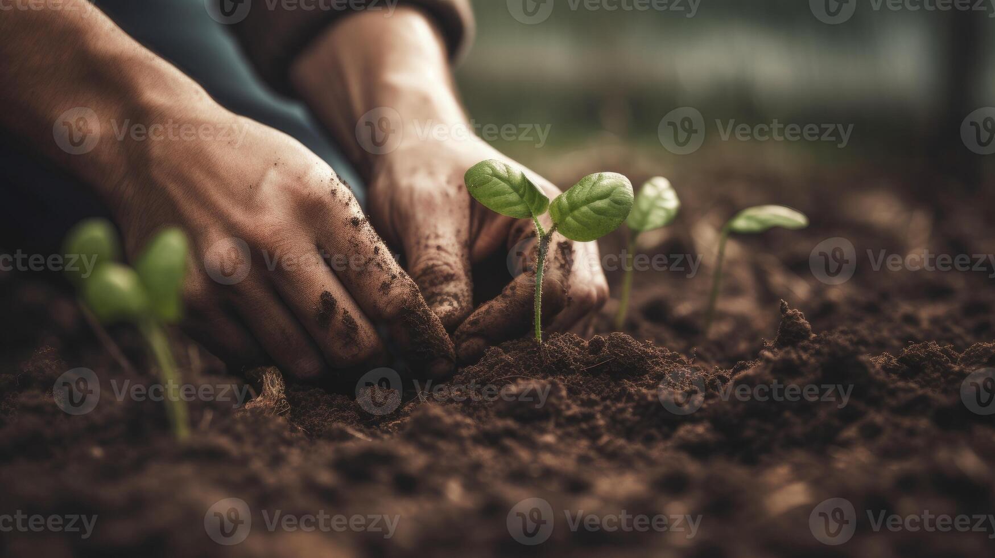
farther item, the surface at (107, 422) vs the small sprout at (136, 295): the surface at (107, 422)
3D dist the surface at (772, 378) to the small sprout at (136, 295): 23 centimeters
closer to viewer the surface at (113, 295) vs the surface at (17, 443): the surface at (113, 295)
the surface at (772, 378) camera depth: 28 centimeters
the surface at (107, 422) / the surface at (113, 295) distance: 9 centimeters
